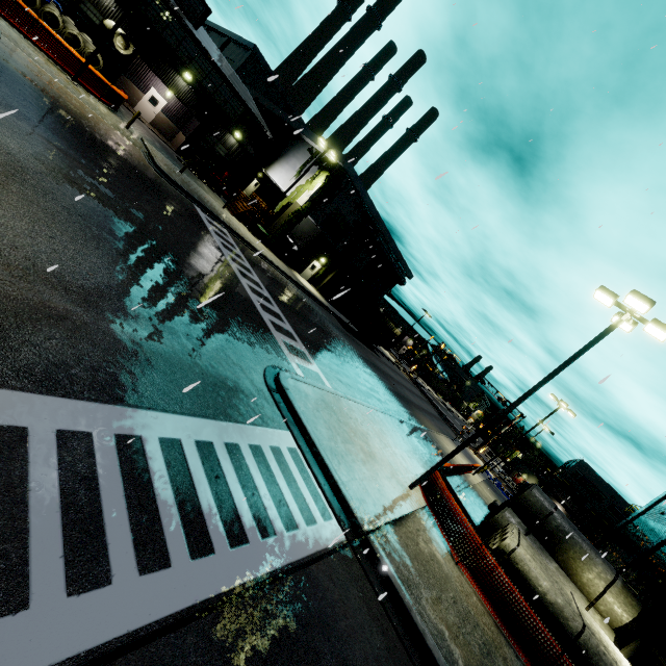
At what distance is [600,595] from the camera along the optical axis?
46.7 feet

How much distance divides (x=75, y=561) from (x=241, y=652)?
2.19 m

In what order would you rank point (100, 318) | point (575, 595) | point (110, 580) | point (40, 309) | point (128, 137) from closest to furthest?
point (110, 580) < point (40, 309) < point (100, 318) < point (575, 595) < point (128, 137)

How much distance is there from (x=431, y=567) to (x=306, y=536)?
5610 millimetres

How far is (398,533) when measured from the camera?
10.1 metres

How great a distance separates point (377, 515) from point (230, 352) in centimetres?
594

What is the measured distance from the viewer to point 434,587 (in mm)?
9156

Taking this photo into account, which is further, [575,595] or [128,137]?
[128,137]

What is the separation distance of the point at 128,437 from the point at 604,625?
65.1 feet

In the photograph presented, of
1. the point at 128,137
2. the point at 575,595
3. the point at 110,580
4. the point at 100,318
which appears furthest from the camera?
the point at 128,137

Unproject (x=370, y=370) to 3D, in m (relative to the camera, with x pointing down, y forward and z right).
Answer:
(3.28, 28.80, 3.28)

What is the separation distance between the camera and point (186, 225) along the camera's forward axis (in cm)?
1577

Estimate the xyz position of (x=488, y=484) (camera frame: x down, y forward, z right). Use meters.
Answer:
(16.26, 35.75, 16.70)

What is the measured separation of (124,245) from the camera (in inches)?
360

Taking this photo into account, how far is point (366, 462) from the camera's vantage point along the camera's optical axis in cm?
1095

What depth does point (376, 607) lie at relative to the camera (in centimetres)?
644

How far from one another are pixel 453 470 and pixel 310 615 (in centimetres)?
1721

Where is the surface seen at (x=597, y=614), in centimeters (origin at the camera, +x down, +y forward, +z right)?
(1192, 1410, 1122)

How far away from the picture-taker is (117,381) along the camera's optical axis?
541 centimetres

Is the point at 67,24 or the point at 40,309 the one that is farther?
the point at 67,24

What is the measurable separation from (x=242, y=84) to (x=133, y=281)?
136 feet

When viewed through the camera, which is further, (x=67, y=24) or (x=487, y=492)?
(x=487, y=492)

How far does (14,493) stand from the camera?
3309mm
